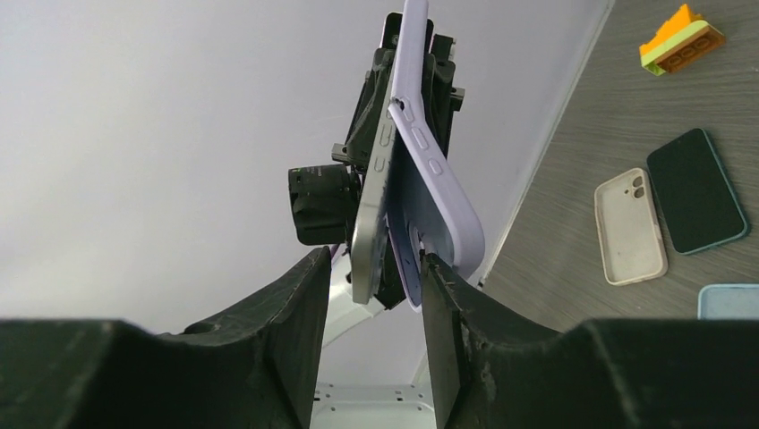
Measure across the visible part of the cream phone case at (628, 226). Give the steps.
Physical span: about 8.0 cm
Endpoints: (598, 233), (657, 220)
Span in the image = sqrt((657 - 598)^2 + (233 - 220)^2) = 60 px
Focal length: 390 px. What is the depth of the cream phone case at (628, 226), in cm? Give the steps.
Distance = focal length * physical span / span in the image = 390 * 8.0 / 60 = 52.0 cm
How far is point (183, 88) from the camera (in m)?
0.614
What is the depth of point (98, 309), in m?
0.670
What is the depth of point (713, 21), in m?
0.488
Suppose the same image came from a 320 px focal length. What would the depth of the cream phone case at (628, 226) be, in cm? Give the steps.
Distance = focal length * physical span / span in the image = 320 * 8.0 / 60 = 42.7 cm
